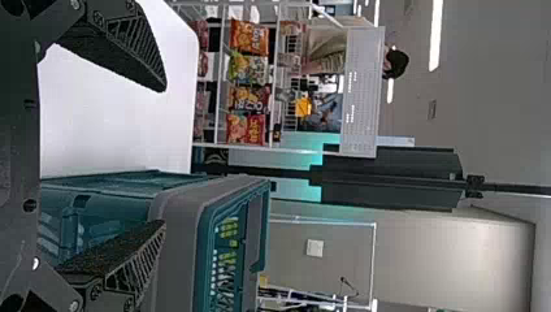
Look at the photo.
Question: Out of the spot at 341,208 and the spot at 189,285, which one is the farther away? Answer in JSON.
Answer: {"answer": "spot at 341,208"}

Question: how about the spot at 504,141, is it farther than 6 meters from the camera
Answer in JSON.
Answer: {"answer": false}

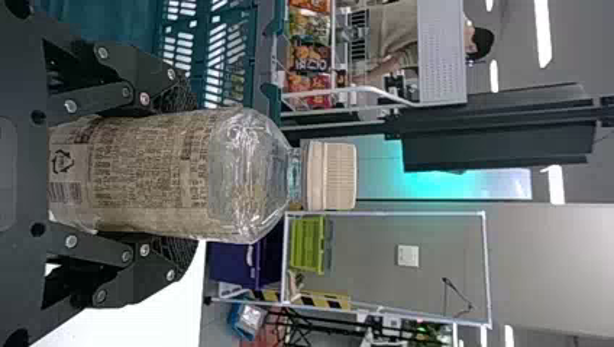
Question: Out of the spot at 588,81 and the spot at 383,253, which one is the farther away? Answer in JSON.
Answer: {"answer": "spot at 588,81"}

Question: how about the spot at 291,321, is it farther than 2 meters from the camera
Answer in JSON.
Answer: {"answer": true}

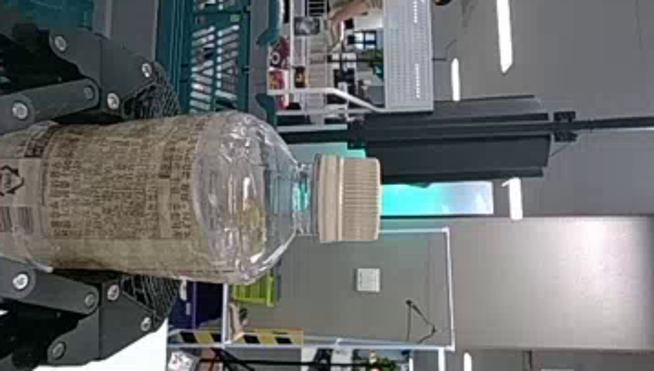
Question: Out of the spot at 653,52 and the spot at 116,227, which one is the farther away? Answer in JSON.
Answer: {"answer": "spot at 653,52"}

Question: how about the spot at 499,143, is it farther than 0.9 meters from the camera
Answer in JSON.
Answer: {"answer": true}

